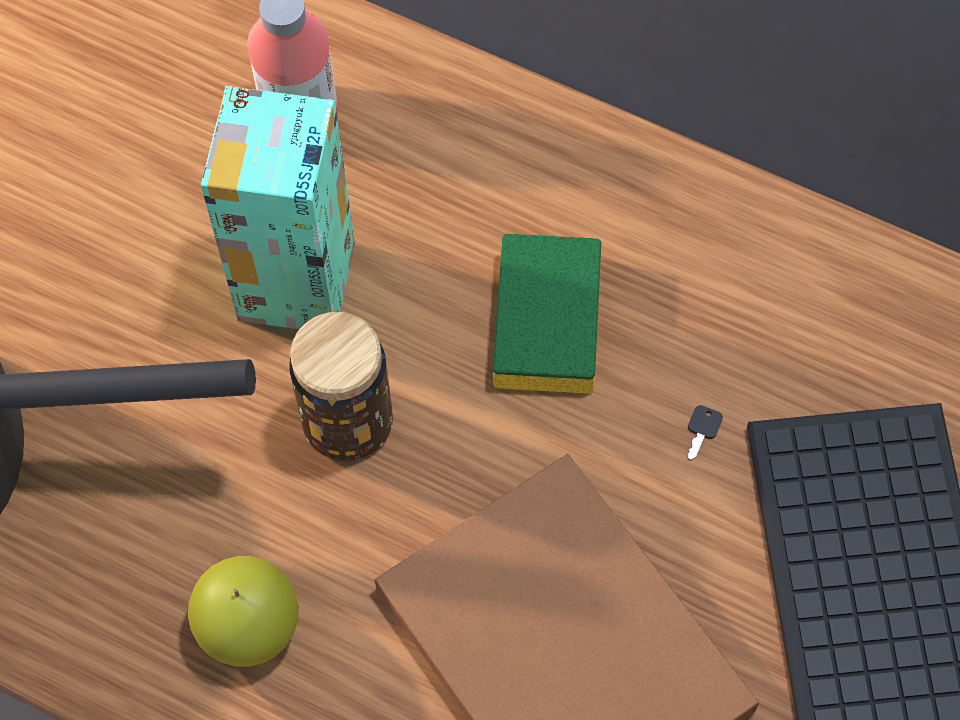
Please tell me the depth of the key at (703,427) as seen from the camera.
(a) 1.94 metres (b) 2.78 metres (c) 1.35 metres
c
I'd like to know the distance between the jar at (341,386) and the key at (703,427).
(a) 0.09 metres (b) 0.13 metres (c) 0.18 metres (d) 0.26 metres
d
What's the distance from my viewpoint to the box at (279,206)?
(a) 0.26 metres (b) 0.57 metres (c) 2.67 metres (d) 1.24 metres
d
